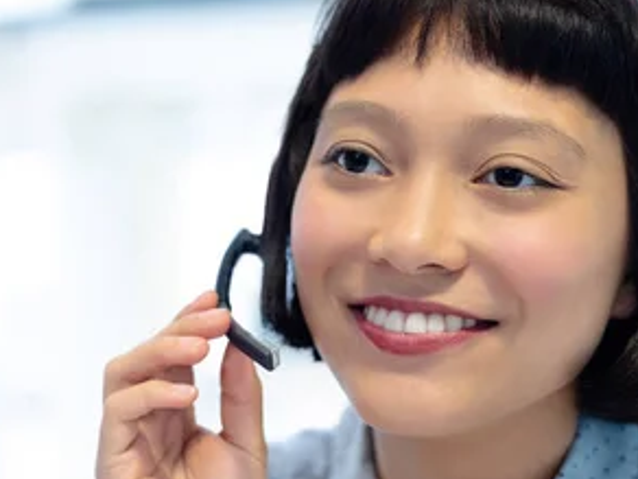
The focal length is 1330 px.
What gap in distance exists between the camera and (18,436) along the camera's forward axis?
2.18 meters

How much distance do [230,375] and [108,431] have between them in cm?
12

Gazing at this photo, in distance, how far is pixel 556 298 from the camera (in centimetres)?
103

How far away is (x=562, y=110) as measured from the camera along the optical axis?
1.03 meters

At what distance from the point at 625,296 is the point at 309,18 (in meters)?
1.40

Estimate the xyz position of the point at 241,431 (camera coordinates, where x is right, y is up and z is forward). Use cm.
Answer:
(-7, -17, 115)

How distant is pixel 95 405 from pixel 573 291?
5.10 ft

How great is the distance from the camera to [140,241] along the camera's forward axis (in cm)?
248

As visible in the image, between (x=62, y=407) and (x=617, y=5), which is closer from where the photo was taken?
(x=617, y=5)

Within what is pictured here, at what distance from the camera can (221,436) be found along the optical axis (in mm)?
1160

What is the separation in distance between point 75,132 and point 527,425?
1614mm

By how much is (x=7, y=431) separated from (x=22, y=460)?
0.51 ft

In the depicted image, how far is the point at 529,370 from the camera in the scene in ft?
3.45

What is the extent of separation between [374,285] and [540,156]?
0.16m

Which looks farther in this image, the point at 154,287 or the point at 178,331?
the point at 154,287

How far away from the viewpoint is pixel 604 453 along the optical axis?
117 cm

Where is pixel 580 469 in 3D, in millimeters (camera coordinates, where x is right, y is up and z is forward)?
(222, -195, 1144)

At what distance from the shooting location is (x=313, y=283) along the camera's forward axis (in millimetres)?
1077

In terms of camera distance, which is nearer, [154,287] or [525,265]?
[525,265]

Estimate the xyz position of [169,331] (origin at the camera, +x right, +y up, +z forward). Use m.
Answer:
(-0.12, -0.07, 1.08)

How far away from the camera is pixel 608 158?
1.06 m
